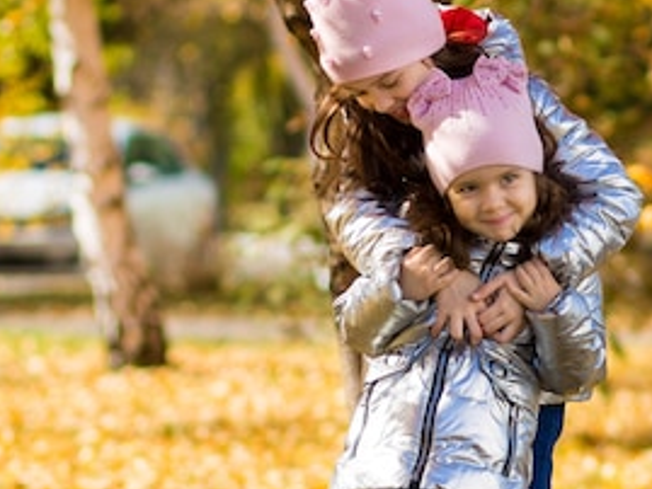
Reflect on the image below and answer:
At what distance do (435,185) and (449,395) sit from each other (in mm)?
417

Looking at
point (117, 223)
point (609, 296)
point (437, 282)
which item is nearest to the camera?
point (437, 282)

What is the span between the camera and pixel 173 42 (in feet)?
101

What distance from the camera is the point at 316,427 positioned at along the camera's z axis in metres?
11.5

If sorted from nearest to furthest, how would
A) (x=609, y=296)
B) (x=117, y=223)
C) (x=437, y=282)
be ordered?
(x=437, y=282)
(x=609, y=296)
(x=117, y=223)

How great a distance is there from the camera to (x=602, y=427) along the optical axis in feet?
38.8

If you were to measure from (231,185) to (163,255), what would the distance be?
13872 millimetres

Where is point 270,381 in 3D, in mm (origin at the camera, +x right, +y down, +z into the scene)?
(-339, 833, 13836)

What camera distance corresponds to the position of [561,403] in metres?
4.46

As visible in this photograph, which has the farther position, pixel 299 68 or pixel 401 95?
pixel 299 68

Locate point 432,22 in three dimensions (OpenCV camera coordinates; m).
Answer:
(0.20, -0.42, 4.30)

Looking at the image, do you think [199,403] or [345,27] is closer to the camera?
[345,27]

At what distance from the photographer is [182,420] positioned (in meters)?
11.6

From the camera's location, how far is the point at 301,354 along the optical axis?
15.7 metres

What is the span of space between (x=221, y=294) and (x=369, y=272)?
16709 mm

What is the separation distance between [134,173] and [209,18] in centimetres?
761

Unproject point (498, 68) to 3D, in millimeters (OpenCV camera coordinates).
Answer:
(328, -335, 4328)

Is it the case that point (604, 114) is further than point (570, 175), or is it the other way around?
point (604, 114)

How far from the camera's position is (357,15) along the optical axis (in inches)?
167

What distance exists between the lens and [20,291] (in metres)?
21.3

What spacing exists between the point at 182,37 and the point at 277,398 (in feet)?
58.8

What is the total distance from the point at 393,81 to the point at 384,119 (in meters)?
0.13

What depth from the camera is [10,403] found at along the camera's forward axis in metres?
12.2
